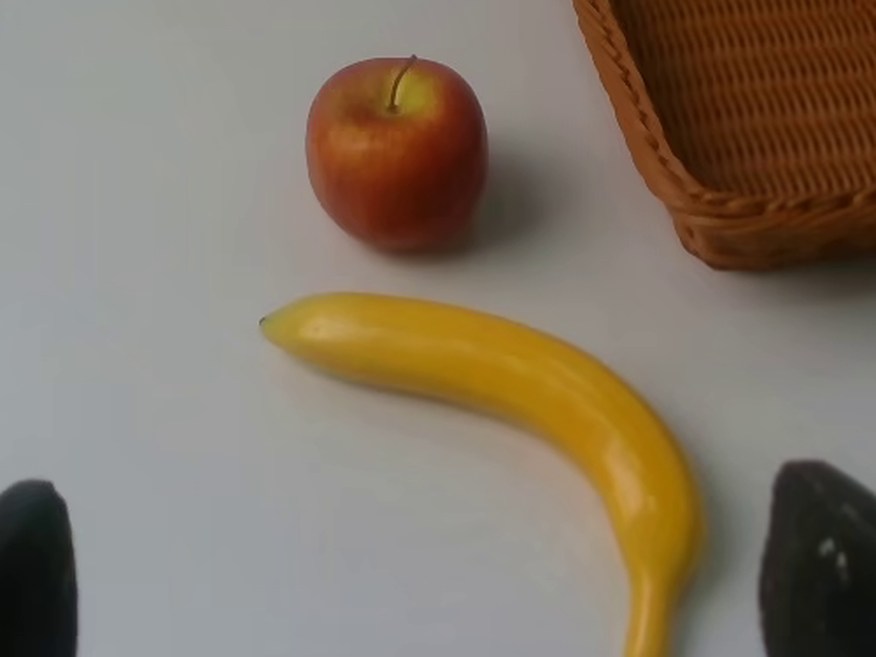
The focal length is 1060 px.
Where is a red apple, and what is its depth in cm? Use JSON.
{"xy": [398, 156], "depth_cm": 43.0}
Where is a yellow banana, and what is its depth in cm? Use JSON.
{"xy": [517, 389], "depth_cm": 40.8}
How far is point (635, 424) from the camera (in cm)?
39.2
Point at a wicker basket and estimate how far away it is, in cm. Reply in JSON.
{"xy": [736, 34], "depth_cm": 54.9}
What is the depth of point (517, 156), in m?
0.518
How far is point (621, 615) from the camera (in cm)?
37.8
